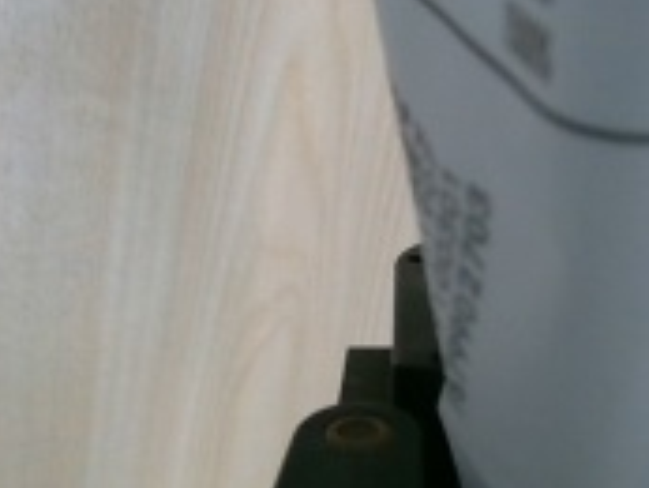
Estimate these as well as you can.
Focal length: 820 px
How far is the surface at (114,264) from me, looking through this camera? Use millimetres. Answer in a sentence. The z-distance from the camera to the surface at (114,264) is 224 mm.
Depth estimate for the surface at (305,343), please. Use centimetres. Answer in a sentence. The surface at (305,343) sits 29.0 cm from the camera.
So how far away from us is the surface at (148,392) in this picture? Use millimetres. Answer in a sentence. Measured from the camera, the surface at (148,392) is 246 mm away.
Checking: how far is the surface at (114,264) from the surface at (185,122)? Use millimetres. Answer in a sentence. The surface at (114,264) and the surface at (185,122) sit about 42 mm from each other.
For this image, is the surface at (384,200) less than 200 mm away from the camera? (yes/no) No.
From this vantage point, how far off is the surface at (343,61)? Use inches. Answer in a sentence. In camera coordinates, the surface at (343,61) has a depth of 10.1 in.
